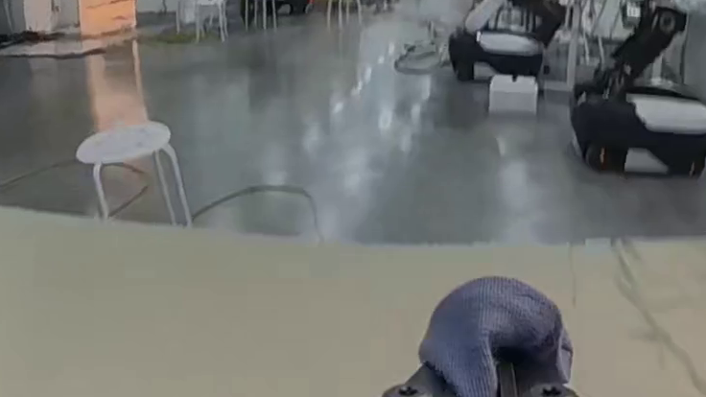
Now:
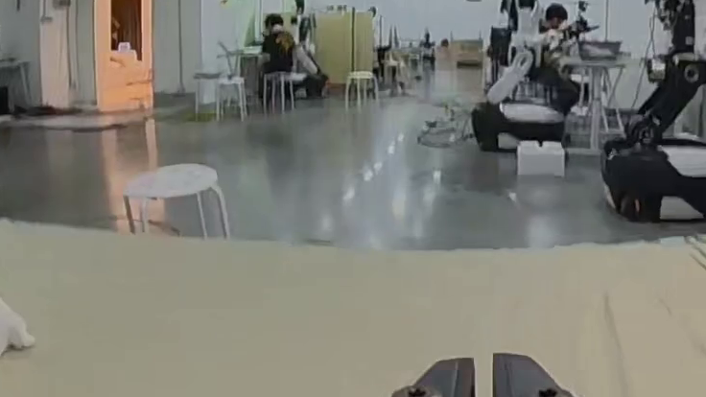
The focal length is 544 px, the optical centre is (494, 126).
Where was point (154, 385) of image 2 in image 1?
out of view
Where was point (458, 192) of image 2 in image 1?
[428, 127]
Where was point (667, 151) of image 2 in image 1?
[635, 102]
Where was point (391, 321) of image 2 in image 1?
[295, 338]
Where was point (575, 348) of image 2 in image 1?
hidden
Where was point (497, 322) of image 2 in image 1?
[392, 346]
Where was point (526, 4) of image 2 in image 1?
out of view
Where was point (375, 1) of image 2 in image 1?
out of view
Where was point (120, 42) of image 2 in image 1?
out of view
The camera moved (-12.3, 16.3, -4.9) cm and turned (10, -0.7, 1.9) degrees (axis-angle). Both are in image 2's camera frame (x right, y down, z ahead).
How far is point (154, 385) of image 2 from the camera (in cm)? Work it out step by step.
In image 1: out of view, so can't triangulate
Estimated depth: about 47.9 cm
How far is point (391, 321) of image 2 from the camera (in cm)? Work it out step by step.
In image 1: (295, 338)
Lens distortion: too large to triangulate
Estimated depth: about 68.1 cm
